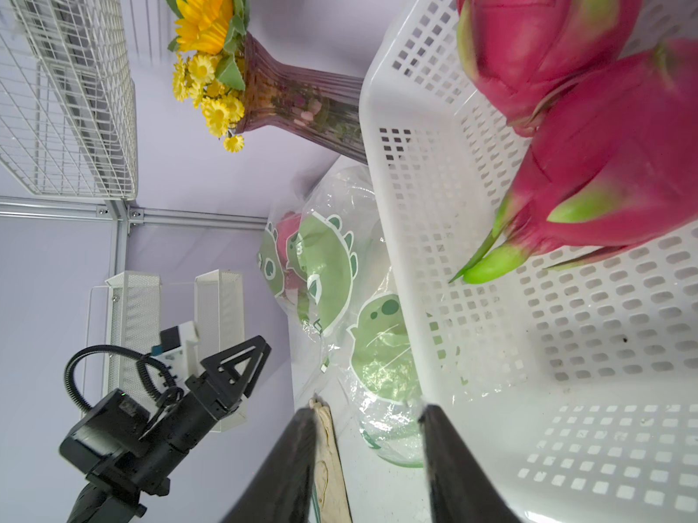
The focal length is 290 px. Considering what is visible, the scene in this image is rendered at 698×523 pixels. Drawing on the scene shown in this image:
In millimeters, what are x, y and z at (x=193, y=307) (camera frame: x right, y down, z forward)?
(-400, 109, 786)

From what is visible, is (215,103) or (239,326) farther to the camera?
(239,326)

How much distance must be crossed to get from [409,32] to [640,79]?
19.4 cm

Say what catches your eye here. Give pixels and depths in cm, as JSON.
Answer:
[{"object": "basket", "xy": [586, 361], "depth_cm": 21.5}]

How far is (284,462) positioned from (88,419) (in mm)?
414

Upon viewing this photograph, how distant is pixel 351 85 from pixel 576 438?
1.215ft

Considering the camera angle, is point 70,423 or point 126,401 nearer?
point 126,401

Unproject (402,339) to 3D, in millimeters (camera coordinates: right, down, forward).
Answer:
(55, 73, 296)

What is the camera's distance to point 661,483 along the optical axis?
0.128m

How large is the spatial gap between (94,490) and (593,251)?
564mm

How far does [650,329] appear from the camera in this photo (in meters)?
0.183

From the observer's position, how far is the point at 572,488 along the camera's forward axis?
14.8 centimetres

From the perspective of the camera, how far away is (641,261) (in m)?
0.186

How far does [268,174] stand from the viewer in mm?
669

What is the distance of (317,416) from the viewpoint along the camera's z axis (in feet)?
2.102

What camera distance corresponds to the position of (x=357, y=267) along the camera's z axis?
338mm

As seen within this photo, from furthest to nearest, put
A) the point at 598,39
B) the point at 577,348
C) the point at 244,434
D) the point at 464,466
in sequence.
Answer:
the point at 244,434 → the point at 577,348 → the point at 598,39 → the point at 464,466

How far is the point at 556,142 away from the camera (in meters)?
0.154
